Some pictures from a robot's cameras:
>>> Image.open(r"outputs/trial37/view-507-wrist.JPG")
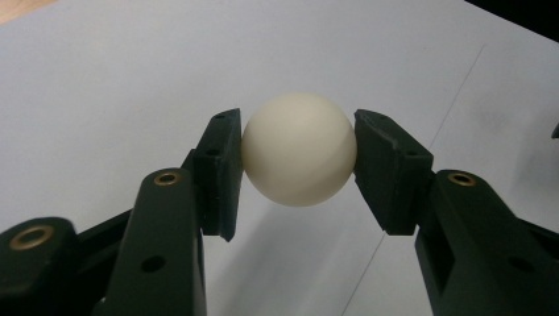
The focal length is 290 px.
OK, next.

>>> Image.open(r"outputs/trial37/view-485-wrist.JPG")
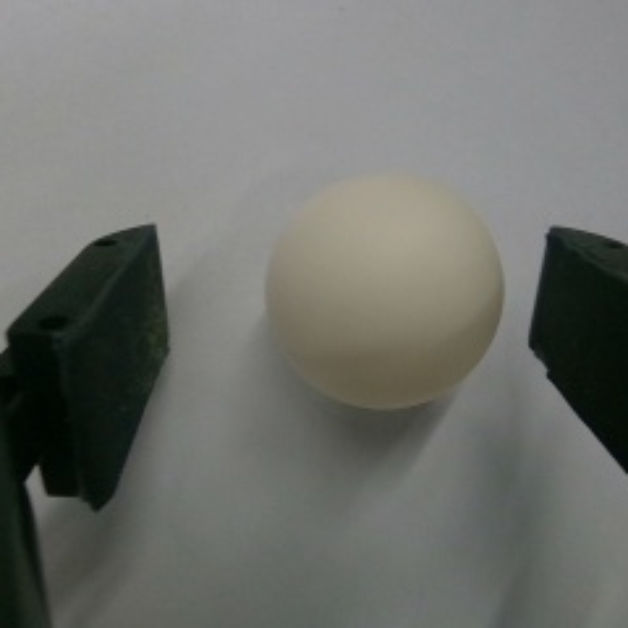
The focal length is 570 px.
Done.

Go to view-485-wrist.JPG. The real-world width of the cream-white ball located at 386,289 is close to 0.04 m.
